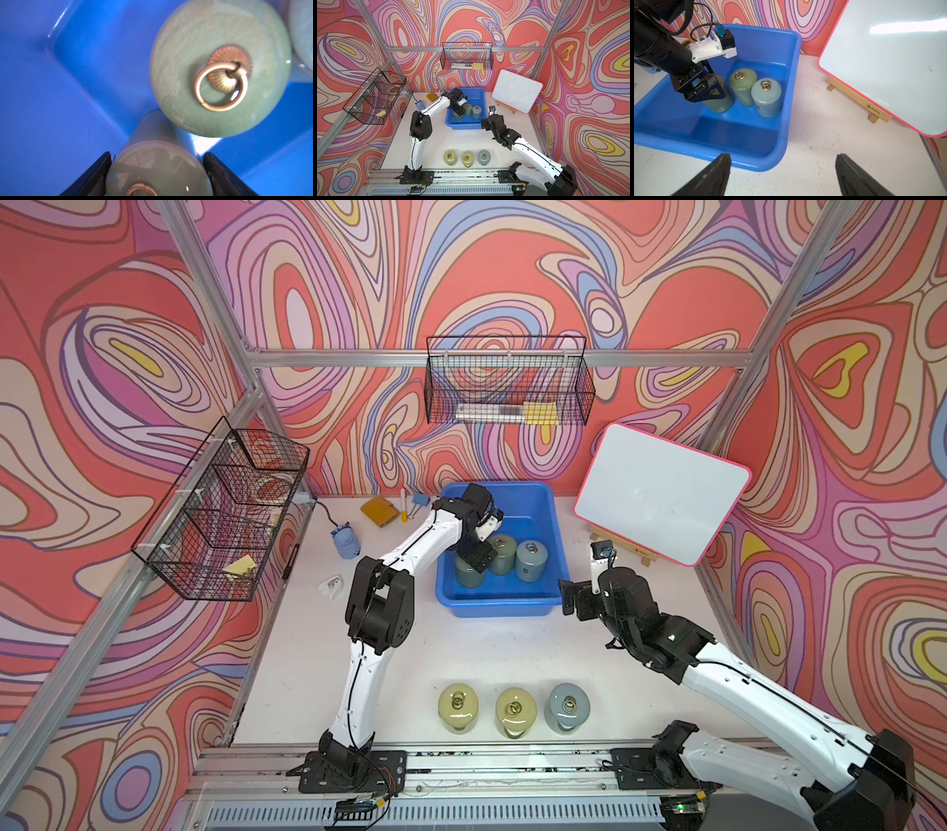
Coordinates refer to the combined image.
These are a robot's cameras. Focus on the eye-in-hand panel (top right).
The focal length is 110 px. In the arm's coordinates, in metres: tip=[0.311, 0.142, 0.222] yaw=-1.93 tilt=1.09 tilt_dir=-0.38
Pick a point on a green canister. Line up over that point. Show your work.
Green canister: pixel (744, 85)
Where the gripper would land: (783, 174)
Error right in the picture ≈ -0.111 m
Error up in the picture ≈ 0.184 m
Picture right, in the arm's axes = (cos(yaw), sin(yaw)) = (cos(-1.93), sin(-1.93)) = (-0.352, -0.936)
Picture up, in the arm's axes = (-sin(yaw), cos(yaw)) = (0.936, -0.352)
Move = error right · picture right + error up · picture up = -0.111 · (-0.352, -0.936) + 0.184 · (0.936, -0.352) = (0.211, 0.039) m
New position = tip + move = (0.311, 0.142) + (0.211, 0.039) = (0.522, 0.181) m
Distance to move = √(0.211² + 0.039²) = 0.215 m
Already lined up (within 0.02 m)? 0.215 ≥ 0.02, so no
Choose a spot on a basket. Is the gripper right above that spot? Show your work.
Basket: pixel (791, 85)
Where the gripper would land: (783, 174)
Error right in the picture ≈ 0.013 m
Error up in the picture ≈ 0.159 m
Picture right, in the arm's axes = (cos(yaw), sin(yaw)) = (cos(-1.93), sin(-1.93)) = (-0.352, -0.936)
Picture up, in the arm's axes = (-sin(yaw), cos(yaw)) = (0.936, -0.352)
Move = error right · picture right + error up · picture up = 0.013 · (-0.352, -0.936) + 0.159 · (0.936, -0.352) = (0.144, -0.068) m
New position = tip + move = (0.311, 0.142) + (0.144, -0.068) = (0.455, 0.074) m
Distance to move = √(0.144² + (-0.068)²) = 0.159 m
Lined up (within 0.02 m)? 0.159 ≥ 0.02, so no
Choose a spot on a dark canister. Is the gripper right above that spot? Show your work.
Dark canister: pixel (720, 103)
Where the gripper would land: (783, 174)
Error right in the picture ≈ -0.188 m
Error up in the picture ≈ 0.158 m
Picture right, in the arm's axes = (cos(yaw), sin(yaw)) = (cos(-1.93), sin(-1.93)) = (-0.352, -0.936)
Picture up, in the arm's axes = (-sin(yaw), cos(yaw)) = (0.936, -0.352)
Move = error right · picture right + error up · picture up = -0.188 · (-0.352, -0.936) + 0.158 · (0.936, -0.352) = (0.214, 0.120) m
New position = tip + move = (0.311, 0.142) + (0.214, 0.120) = (0.525, 0.262) m
Distance to move = √(0.214² + 0.120²) = 0.245 m
Lined up (within 0.02 m)? 0.245 ≥ 0.02, so no
